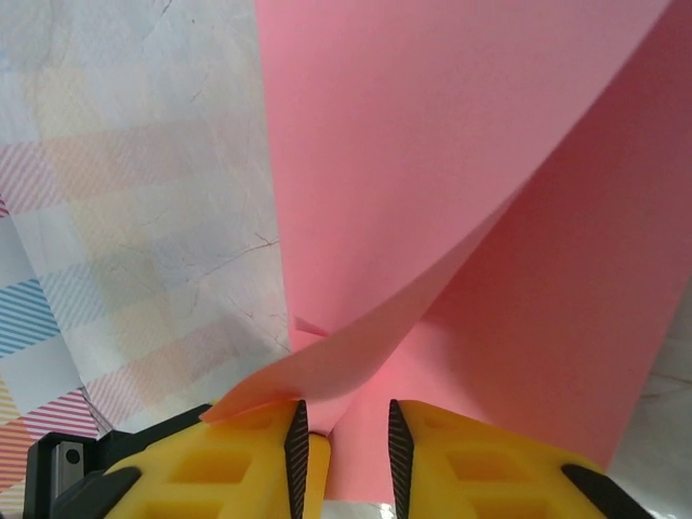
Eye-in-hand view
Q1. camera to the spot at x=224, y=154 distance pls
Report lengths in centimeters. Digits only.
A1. 14

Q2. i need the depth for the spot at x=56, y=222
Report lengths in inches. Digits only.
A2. 14

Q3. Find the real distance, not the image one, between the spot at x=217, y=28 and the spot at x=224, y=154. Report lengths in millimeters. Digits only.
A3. 36

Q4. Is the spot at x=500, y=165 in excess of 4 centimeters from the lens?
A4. Yes

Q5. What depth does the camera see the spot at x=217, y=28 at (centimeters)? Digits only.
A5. 12

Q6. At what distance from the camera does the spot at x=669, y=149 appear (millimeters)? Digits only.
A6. 59

